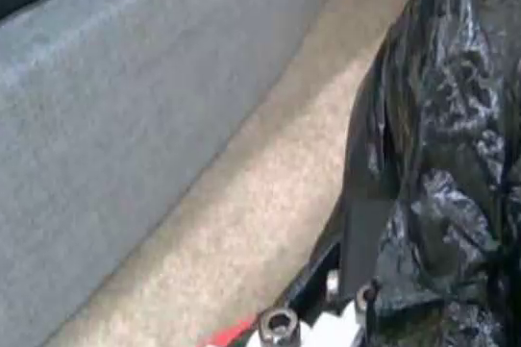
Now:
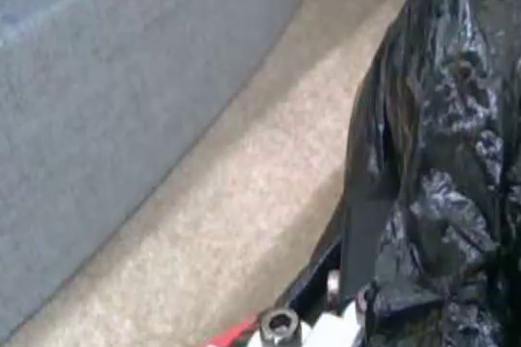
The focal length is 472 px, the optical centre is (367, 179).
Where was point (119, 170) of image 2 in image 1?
[142, 186]
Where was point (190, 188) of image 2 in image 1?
[212, 204]
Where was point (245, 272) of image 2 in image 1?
[267, 290]
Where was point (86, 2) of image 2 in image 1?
[115, 20]
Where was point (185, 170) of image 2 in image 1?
[206, 185]
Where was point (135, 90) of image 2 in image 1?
[159, 106]
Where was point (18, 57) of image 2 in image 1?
[48, 76]
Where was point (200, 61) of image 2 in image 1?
[222, 76]
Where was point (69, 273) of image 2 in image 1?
[92, 290]
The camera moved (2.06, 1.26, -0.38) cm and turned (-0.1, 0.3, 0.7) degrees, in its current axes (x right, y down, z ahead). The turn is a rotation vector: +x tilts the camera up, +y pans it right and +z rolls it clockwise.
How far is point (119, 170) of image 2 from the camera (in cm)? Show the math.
Match in image 1: (142, 186)
Lens distortion: small
Without the rotation = (142, 186) rotated by (0.1, -0.3, -0.7) degrees = (139, 188)
Parallax in x = 139 - 119 = 20 px
Pixels from centre = 139 - 367 = -228 px
Depth = (focal length · move right - pixels from centre · move ahead) / parallax = (472 · 2.06 - (-228) · (-0.38)) / 20 = (972.32 - 86.64) / 20 = 885.68 / 20 = 44.3 cm
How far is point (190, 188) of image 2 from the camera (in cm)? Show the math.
Match in image 1: (212, 204)
Lens distortion: small, but non-square pixels can throw off triangulation
Depth ≈ 48.2 cm
